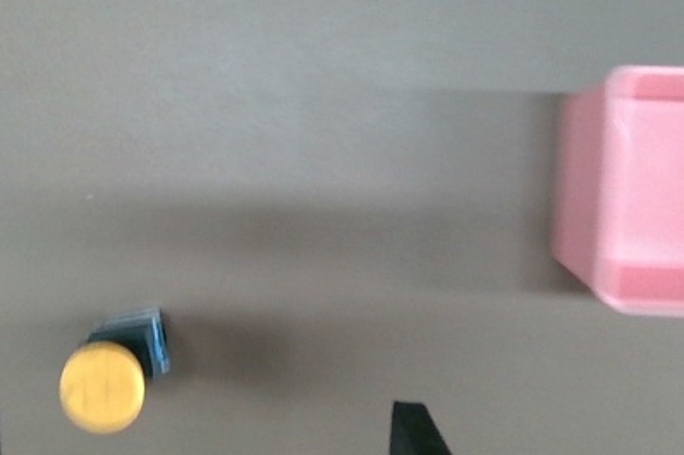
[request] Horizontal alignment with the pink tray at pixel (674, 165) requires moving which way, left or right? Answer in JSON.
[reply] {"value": "right"}
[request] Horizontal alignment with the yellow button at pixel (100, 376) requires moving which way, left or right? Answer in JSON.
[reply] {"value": "left"}
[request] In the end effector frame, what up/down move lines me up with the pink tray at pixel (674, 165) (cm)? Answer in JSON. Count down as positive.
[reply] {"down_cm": -4.3}
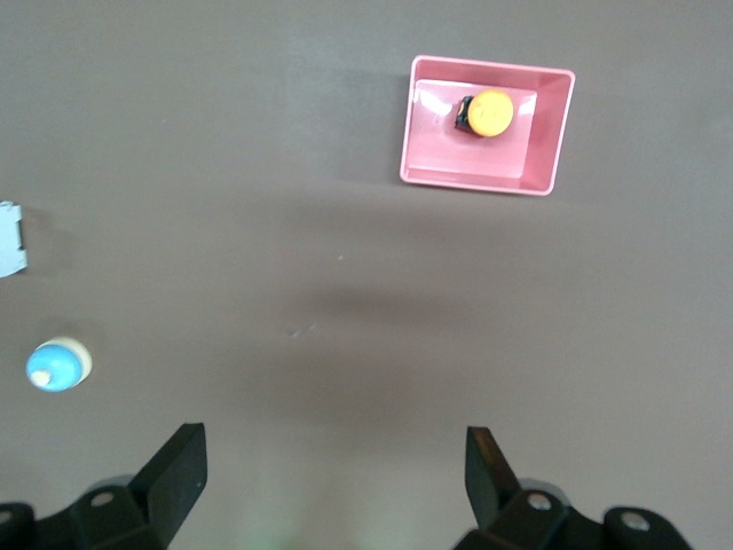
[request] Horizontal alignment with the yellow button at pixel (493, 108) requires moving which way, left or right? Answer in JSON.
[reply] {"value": "right"}
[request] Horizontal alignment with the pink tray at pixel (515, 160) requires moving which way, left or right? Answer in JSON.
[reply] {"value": "right"}
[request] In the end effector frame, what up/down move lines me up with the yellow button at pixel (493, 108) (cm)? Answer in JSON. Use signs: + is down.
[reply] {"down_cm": -18.0}
